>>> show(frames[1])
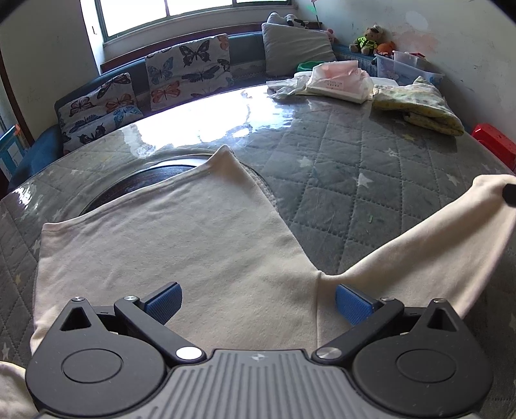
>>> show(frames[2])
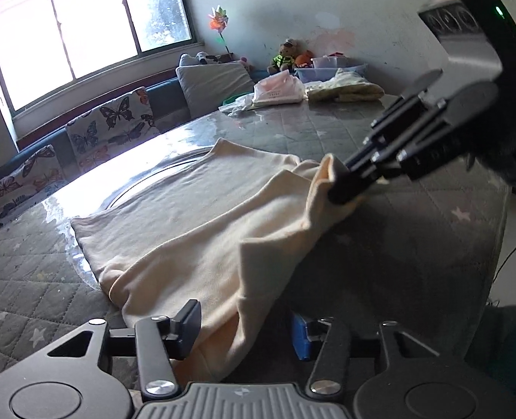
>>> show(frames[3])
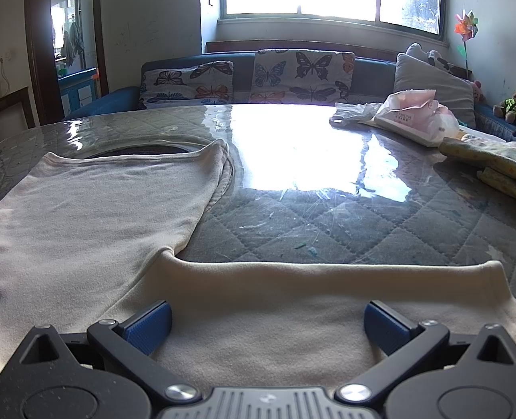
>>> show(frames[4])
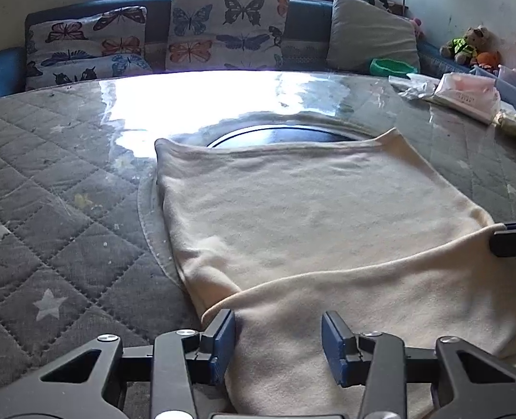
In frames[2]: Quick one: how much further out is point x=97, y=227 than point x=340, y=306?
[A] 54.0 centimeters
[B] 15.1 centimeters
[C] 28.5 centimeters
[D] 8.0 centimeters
B
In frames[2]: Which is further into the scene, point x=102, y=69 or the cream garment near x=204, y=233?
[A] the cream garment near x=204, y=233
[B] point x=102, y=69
B
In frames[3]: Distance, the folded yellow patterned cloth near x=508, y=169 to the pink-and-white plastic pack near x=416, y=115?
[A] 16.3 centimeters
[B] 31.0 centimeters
A
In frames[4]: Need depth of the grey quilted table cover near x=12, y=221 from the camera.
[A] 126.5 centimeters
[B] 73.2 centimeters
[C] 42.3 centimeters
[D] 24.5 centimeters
D
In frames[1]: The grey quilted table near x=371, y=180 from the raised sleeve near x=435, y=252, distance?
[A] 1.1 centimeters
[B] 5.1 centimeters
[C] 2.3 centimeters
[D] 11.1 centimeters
D
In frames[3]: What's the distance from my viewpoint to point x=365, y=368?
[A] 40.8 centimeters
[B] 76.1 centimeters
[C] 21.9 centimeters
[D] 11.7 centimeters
D
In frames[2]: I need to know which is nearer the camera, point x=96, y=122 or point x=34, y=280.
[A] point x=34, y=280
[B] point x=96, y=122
A
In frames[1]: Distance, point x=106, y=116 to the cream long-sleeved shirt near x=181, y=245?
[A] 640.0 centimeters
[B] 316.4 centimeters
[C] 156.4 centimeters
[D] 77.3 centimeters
C
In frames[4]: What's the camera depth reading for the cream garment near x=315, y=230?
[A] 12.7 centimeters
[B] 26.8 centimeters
B
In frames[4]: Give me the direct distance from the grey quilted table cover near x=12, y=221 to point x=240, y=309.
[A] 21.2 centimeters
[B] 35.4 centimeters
A
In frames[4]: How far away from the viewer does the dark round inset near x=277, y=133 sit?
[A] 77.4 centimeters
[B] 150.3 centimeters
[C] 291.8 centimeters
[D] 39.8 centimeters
D
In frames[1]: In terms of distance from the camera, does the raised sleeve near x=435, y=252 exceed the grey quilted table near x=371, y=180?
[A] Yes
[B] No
B
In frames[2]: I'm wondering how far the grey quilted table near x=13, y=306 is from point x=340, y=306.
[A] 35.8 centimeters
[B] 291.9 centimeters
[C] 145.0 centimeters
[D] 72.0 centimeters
A
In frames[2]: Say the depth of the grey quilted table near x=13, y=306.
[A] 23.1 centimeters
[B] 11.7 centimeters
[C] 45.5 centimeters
A
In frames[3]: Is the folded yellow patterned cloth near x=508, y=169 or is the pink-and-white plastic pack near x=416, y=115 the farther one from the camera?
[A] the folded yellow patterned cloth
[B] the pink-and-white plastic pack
B
